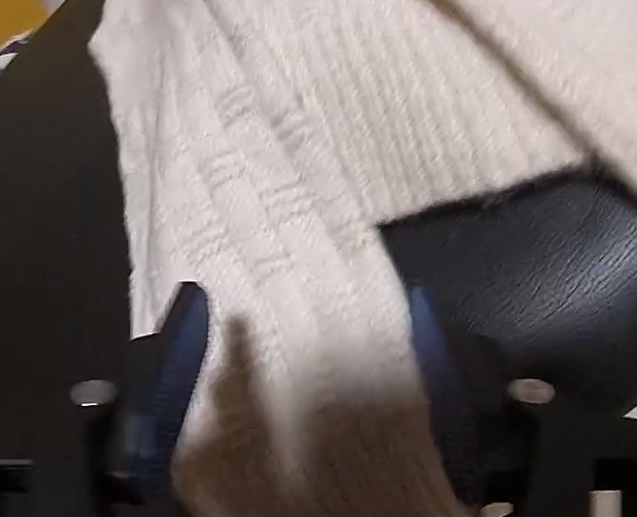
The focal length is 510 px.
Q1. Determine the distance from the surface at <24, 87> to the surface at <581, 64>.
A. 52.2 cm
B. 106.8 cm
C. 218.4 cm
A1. A

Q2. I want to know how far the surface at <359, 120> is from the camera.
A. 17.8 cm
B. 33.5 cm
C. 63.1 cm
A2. A

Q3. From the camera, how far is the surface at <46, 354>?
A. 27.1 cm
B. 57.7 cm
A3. A

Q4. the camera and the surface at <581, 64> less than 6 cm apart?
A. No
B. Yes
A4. A

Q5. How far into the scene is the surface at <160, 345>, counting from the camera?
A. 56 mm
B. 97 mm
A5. B

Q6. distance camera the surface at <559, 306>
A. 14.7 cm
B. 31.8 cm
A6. A

